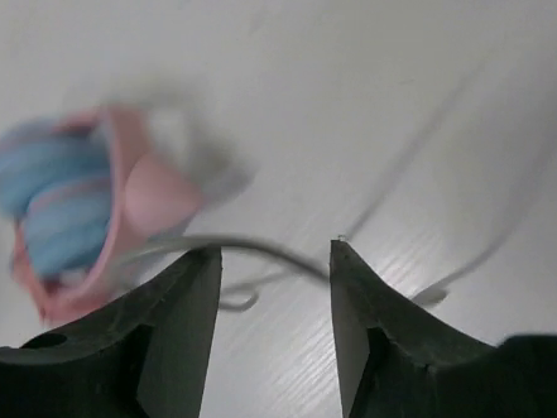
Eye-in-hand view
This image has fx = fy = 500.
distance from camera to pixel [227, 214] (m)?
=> Around 0.334 m
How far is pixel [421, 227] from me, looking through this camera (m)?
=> Around 0.273 m
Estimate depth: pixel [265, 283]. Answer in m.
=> Around 0.323 m
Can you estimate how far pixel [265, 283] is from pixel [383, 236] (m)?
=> Around 0.085 m
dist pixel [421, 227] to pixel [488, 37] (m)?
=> Around 0.107 m
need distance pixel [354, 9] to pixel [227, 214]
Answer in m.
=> Around 0.152 m
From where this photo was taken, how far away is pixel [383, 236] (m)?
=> Around 0.283 m
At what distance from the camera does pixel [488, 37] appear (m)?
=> Around 0.250 m
